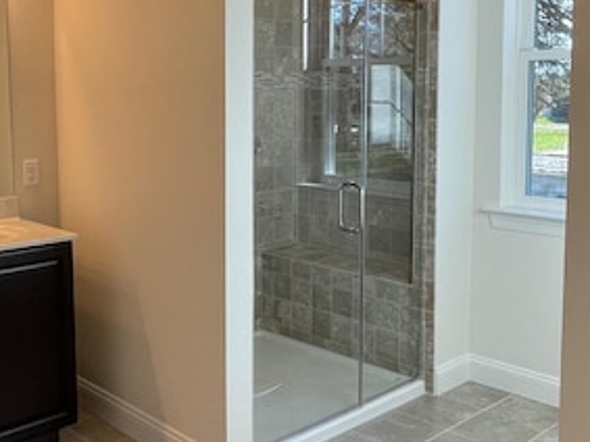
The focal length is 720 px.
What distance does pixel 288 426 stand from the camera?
322 cm

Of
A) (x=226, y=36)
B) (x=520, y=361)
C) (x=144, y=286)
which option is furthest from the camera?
(x=520, y=361)

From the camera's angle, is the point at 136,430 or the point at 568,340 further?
the point at 136,430

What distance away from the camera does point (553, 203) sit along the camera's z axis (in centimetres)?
348

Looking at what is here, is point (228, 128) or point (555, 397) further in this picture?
point (555, 397)

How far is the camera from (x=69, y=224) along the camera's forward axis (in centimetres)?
349

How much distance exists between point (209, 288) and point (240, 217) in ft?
0.99

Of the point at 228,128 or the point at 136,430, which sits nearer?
the point at 228,128

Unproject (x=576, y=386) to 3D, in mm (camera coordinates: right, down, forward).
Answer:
(666, 388, 1774)

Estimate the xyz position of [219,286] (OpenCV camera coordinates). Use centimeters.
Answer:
(-28, 24, 271)

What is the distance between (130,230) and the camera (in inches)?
122

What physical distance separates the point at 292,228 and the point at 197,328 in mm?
1313

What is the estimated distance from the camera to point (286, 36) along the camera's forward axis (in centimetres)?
376

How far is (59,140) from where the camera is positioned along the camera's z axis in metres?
3.45

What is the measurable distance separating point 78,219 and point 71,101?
0.56 m

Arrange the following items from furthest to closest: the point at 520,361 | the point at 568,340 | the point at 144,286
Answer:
the point at 520,361
the point at 144,286
the point at 568,340

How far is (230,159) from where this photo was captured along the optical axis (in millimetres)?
2619

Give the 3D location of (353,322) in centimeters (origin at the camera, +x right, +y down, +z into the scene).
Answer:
(31, 53, 391)

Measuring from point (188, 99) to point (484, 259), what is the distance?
5.94 feet

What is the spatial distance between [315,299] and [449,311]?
736mm

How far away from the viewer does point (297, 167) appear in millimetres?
3886

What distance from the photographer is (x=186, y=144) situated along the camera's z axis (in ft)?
8.99

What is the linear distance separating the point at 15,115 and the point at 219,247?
4.37 feet
